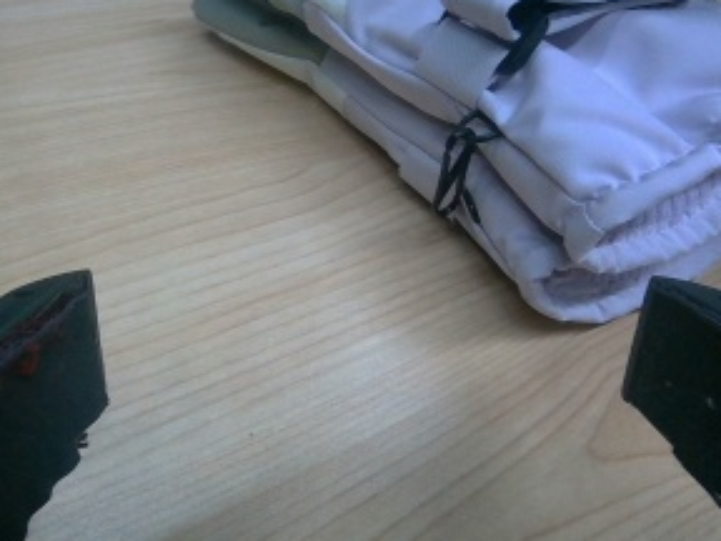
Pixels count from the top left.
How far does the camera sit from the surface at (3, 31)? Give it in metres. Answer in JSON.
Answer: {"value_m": 0.259}
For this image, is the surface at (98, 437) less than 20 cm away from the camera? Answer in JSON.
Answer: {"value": true}
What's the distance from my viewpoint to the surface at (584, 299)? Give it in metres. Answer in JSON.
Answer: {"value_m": 0.157}
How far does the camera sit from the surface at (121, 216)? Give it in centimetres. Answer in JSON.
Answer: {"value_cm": 17.5}
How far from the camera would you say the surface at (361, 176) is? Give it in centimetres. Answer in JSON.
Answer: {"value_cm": 20.4}
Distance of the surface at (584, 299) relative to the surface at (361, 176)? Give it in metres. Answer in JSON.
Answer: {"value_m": 0.089}
